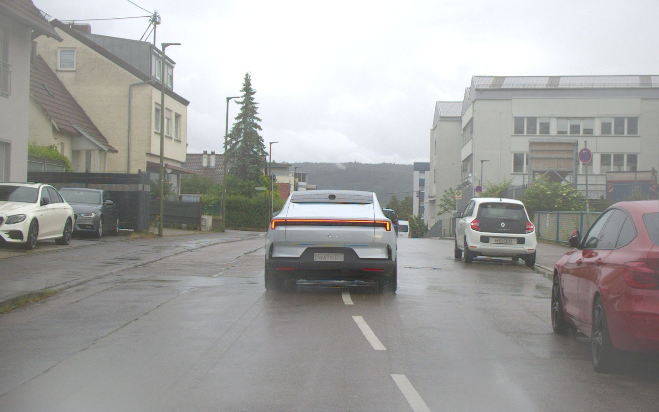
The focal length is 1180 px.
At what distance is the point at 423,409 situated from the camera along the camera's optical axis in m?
8.17

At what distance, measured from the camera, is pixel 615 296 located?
975 cm

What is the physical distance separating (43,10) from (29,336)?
23513 millimetres

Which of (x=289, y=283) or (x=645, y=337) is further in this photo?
(x=289, y=283)

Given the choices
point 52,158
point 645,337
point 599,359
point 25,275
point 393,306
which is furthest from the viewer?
point 52,158

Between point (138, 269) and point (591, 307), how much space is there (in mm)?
11981

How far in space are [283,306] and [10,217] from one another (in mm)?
11341

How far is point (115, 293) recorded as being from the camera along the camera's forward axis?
671 inches

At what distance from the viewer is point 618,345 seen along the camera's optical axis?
9.51 meters

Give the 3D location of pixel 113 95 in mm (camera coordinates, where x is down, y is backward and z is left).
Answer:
(-4880, -54564, 9916)

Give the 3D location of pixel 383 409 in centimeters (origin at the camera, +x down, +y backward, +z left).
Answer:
(142, -811, -39)

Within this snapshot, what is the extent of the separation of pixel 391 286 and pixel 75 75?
4061 centimetres

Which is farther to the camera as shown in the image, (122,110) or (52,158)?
(122,110)

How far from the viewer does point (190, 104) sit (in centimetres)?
6242

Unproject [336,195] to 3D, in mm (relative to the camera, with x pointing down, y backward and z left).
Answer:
(-91, -17126, -133)

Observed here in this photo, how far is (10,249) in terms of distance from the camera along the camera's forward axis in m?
24.7

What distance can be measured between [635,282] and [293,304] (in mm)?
7306

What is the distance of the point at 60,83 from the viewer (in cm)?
5136

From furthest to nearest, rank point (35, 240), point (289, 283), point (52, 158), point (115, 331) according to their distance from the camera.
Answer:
point (52, 158)
point (35, 240)
point (289, 283)
point (115, 331)

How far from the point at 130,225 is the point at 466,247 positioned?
1161 cm

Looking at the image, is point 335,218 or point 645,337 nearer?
point 645,337

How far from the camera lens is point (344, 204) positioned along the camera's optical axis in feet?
55.7

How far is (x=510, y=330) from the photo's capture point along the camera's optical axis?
42.4ft
